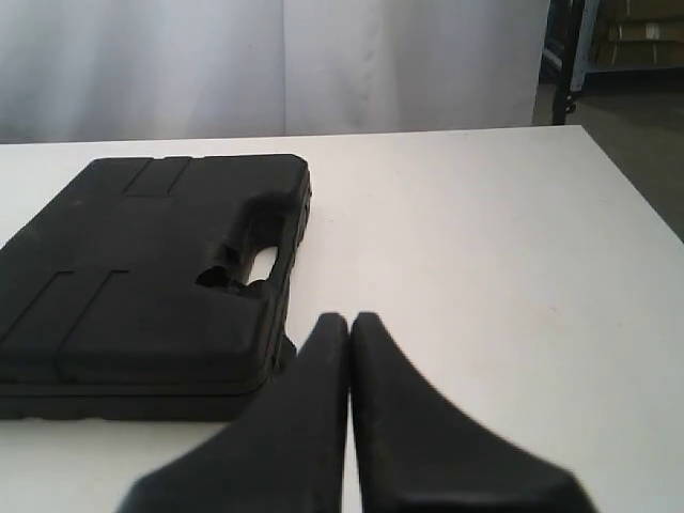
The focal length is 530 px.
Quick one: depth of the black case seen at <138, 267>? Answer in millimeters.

Maybe 369 mm.

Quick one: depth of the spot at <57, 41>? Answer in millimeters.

Maybe 780 mm.

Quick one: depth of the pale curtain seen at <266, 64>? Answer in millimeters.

Maybe 786 mm.

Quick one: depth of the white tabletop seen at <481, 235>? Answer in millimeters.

Maybe 486 mm.

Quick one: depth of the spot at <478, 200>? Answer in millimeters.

Maybe 541 mm.

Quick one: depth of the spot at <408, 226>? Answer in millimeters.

Maybe 505 mm.

